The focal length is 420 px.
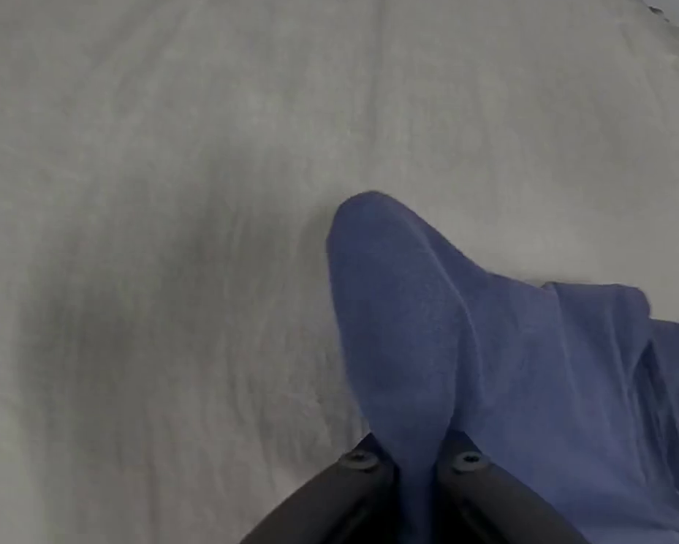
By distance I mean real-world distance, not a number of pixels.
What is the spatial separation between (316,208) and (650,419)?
0.694 feet

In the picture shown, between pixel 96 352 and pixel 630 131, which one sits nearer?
pixel 96 352

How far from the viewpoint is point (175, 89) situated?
18.0 cm

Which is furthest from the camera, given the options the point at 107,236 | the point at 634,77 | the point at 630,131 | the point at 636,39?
the point at 636,39

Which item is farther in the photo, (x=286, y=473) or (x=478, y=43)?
(x=478, y=43)

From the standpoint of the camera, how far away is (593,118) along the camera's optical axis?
0.979 feet

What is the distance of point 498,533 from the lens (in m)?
0.061

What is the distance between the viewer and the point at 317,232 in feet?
0.575

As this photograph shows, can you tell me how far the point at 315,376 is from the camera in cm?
15.3

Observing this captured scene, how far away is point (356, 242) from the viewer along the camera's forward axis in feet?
0.442

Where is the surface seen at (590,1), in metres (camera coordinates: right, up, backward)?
(0.383, 0.438, -0.479)

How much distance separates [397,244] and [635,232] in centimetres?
23.4

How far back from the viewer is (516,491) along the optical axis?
7.1cm

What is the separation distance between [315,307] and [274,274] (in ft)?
0.067

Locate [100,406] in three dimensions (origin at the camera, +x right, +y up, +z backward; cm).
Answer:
(-8.3, -4.6, -12.5)

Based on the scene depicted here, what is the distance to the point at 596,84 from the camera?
1.083 feet

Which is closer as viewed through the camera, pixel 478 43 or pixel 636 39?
pixel 478 43

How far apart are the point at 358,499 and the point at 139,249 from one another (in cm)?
12.0

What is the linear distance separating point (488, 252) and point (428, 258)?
7.9cm

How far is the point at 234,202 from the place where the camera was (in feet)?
0.554

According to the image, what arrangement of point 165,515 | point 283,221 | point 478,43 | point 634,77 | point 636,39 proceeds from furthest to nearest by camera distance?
point 636,39
point 634,77
point 478,43
point 283,221
point 165,515

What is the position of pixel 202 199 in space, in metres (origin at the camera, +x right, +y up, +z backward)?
(-0.057, 0.029, -0.164)
